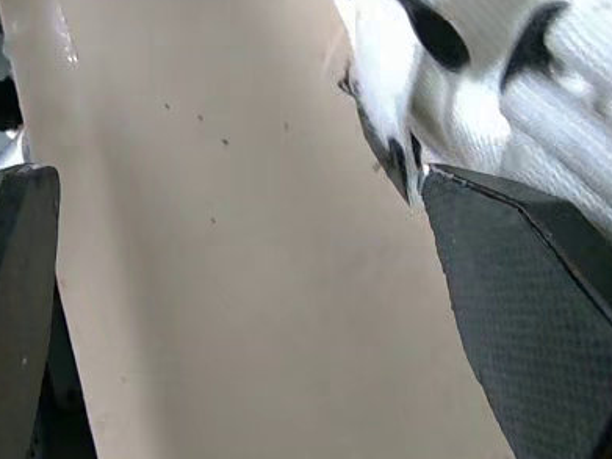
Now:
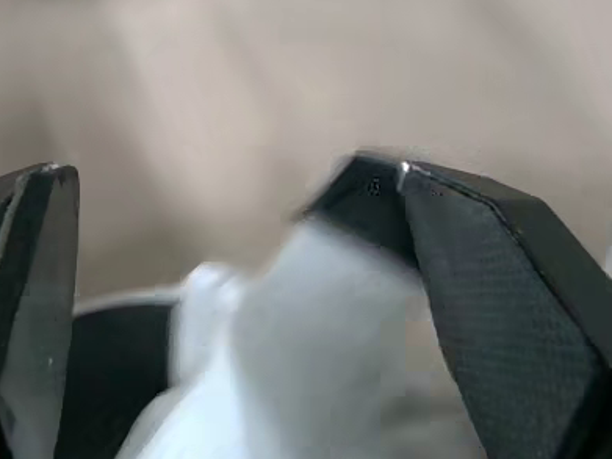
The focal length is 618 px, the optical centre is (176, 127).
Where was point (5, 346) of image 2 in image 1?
on the gripper
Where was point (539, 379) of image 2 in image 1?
on the gripper
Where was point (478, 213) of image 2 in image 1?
on the gripper
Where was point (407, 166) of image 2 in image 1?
on the gripper
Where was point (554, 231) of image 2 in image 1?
on the gripper
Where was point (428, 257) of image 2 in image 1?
on the gripper
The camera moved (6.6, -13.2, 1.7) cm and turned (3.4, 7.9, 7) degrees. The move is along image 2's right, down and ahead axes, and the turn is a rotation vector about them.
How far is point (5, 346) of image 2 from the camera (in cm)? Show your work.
Same point in image 1: it moves with the camera, so can't triangulate
Depth by eye ≈ 6.0 cm
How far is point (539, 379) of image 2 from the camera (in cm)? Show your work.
Same point in image 1: it moves with the camera, so can't triangulate
Depth by eye ≈ 6.6 cm
